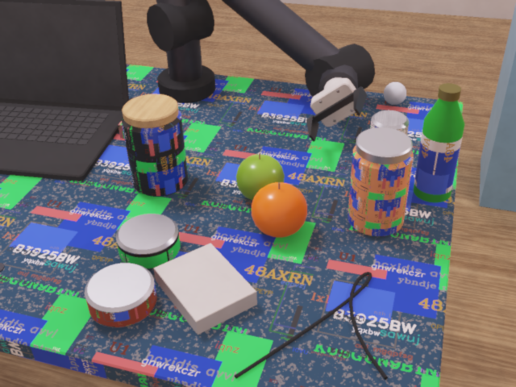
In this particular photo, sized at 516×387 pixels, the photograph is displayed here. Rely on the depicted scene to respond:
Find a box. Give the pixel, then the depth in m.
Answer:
(205, 288), 0.774 m

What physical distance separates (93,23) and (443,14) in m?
2.963

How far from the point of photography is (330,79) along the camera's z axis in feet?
3.513

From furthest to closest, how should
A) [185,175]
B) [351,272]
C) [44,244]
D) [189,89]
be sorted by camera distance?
[189,89], [185,175], [44,244], [351,272]

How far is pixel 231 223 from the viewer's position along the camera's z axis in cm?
91.4

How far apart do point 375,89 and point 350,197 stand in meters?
2.103

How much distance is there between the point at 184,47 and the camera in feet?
3.849

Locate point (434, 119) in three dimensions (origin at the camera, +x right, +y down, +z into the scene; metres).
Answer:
(0.249, -0.104, 0.875)

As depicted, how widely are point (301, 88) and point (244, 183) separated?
40.7 centimetres

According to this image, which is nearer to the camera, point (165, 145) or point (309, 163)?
point (165, 145)

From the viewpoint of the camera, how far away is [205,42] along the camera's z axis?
3.381 metres

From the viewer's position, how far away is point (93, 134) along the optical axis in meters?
1.108

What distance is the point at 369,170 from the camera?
0.817 metres

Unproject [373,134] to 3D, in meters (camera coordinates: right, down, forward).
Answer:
(0.157, -0.080, 0.843)

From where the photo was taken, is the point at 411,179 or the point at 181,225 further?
the point at 411,179

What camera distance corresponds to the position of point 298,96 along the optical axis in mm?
1232

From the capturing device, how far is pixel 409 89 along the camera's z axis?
113.47 inches

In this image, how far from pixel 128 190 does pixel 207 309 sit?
316 millimetres
